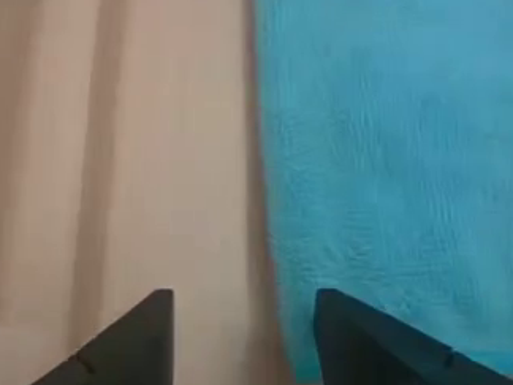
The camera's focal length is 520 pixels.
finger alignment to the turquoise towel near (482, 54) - 7.5 centimeters to the right, then 4.8 centimeters up
